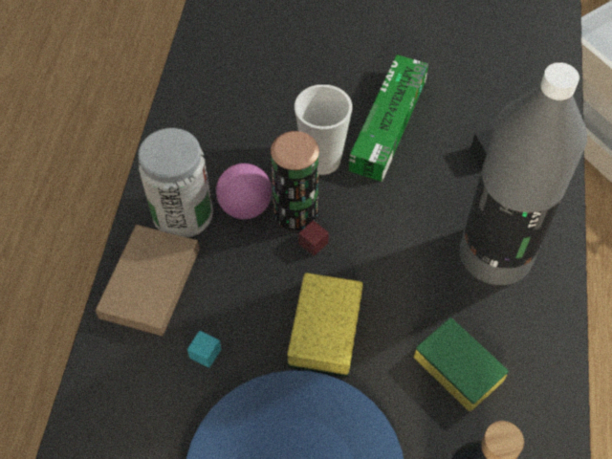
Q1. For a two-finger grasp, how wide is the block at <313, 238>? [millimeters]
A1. 32 mm

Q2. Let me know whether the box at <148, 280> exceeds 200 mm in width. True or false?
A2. False

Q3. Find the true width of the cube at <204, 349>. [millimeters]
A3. 31 mm

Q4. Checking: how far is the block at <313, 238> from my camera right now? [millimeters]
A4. 1008 mm

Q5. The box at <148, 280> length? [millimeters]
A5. 122 mm

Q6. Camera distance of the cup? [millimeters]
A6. 1064 mm

